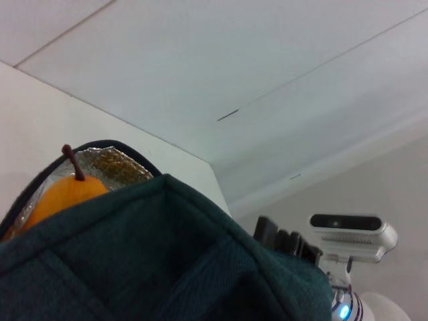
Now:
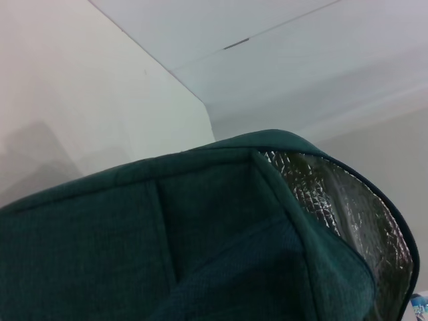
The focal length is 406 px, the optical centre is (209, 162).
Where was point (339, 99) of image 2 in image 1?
[336, 141]
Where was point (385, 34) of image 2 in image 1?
[361, 87]
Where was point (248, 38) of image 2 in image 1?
[238, 108]
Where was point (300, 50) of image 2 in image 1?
[286, 111]
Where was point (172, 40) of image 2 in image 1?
[171, 121]
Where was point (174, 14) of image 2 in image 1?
[169, 104]
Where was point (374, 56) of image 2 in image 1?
[357, 104]
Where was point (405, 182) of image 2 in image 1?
[418, 209]
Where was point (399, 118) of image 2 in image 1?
[403, 147]
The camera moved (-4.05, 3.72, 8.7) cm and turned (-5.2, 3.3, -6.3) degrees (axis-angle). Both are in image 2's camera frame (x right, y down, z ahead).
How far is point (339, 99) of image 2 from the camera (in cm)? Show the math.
Same point in image 1: (336, 141)
Lens distortion: small
With the camera's turn undone = (336, 141) rotated by (5.2, -3.3, 6.3) degrees = (315, 117)
Disparity in x = 315 − 339 = -24 px
Pixels from centre = 315 − 209 = 106 px
Depth = (focal length × move right − pixels from centre × move ahead) / disparity = (406 × (-4.05) − 106 × 8.7) / (-24) = (-1644.3 − 922.2) / (-24) = -2566.5 / (-24) = 106.9 cm
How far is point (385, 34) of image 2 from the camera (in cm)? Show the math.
Same point in image 1: (361, 87)
Lens distortion: small
With the camera's turn undone = (361, 87) rotated by (5.2, -3.3, 6.3) degrees = (347, 66)
Disparity in x = 347 − 385 = -38 px
Pixels from centre = 347 − 209 = 138 px
Depth = (focal length × move right − pixels from centre × move ahead) / disparity = (406 × (-4.05) − 138 × 8.7) / (-38) = (-1644.3 − 1200.6) / (-38) = -2844.9 / (-38) = 74.9 cm
